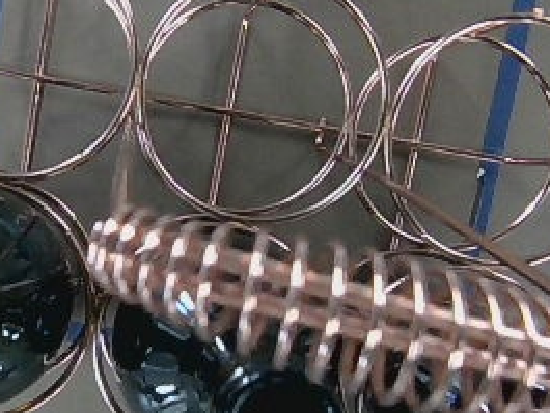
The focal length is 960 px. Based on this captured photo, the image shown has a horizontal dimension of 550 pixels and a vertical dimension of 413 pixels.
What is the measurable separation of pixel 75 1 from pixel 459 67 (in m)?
0.181

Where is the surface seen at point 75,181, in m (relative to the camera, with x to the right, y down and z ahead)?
(-0.093, -0.012, 0.443)

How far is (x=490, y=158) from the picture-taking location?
47.2 cm

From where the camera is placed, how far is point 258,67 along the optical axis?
45.3 centimetres

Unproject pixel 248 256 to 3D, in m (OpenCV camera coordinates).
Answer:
(-0.005, 0.008, 0.162)

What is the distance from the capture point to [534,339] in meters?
0.163

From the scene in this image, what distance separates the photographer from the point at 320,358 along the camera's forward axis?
15.7 centimetres

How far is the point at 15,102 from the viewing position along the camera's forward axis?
43.9 cm

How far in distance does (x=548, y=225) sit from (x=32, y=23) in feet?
0.856

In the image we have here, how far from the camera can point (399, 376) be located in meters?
0.161

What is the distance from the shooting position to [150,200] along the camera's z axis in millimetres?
447

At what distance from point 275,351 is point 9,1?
1.065ft

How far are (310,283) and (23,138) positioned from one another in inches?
12.18

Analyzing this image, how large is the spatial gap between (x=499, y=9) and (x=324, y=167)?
0.355 feet

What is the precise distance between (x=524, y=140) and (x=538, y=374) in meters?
0.327

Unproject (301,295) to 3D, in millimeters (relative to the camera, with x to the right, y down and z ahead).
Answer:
(4, 15, 160)

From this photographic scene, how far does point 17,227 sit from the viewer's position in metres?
0.292

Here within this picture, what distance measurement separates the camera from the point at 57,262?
0.297 meters
